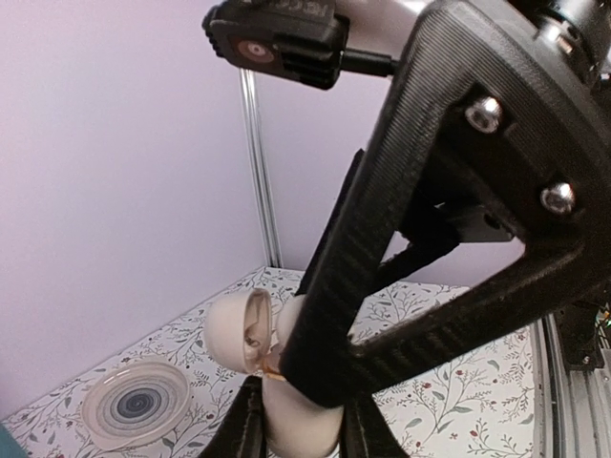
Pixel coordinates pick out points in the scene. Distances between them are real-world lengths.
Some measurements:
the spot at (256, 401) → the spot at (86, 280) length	0.59 m
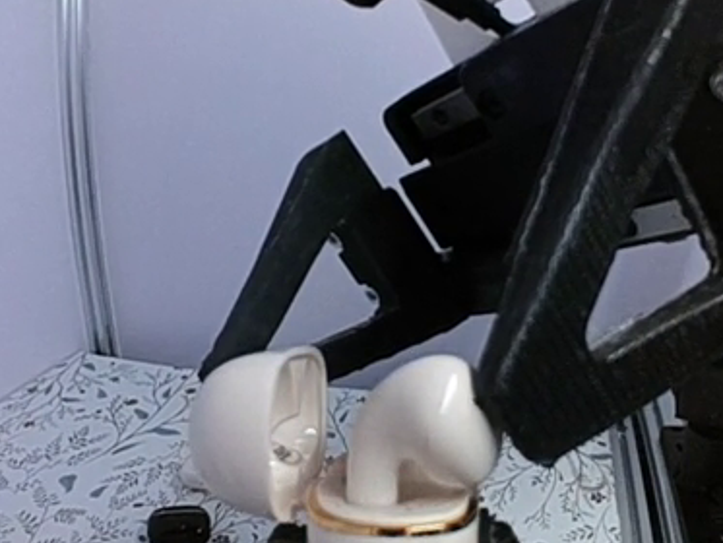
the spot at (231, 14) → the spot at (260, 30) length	0.04 m
